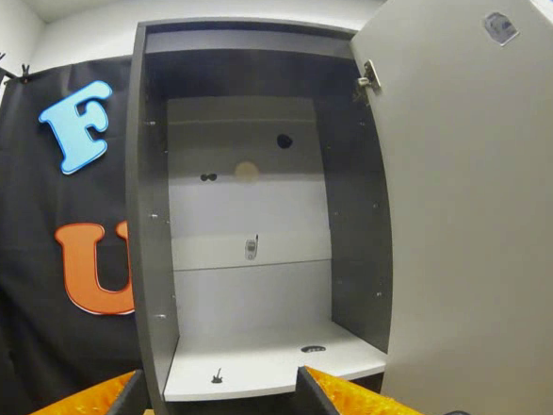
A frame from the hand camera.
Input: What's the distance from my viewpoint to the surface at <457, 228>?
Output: ~29.3 centimeters
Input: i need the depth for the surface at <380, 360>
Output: ~39.0 centimeters
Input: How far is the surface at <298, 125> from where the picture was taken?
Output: ~70.4 centimeters
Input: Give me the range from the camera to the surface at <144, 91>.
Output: ~37.5 centimeters
